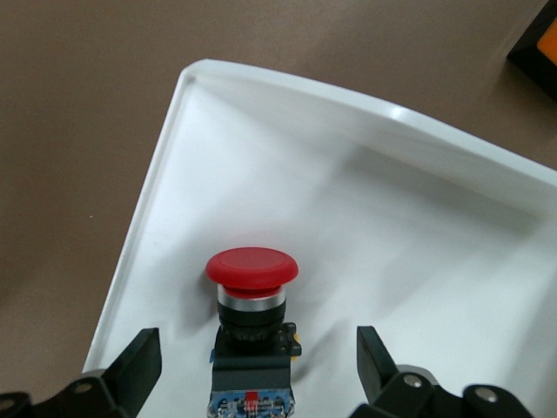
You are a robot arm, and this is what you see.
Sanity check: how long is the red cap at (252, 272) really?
Looks like 3.8 cm.
